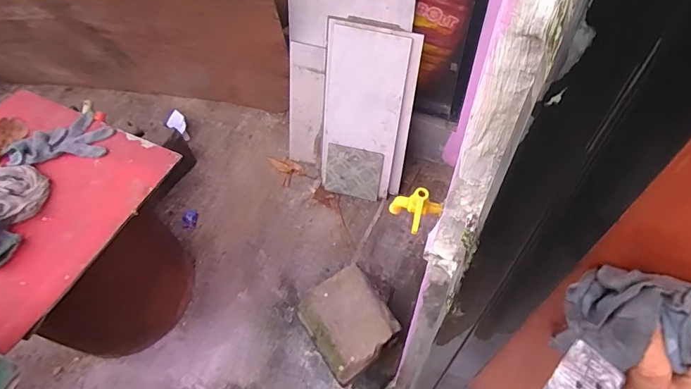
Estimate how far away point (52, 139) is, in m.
0.836
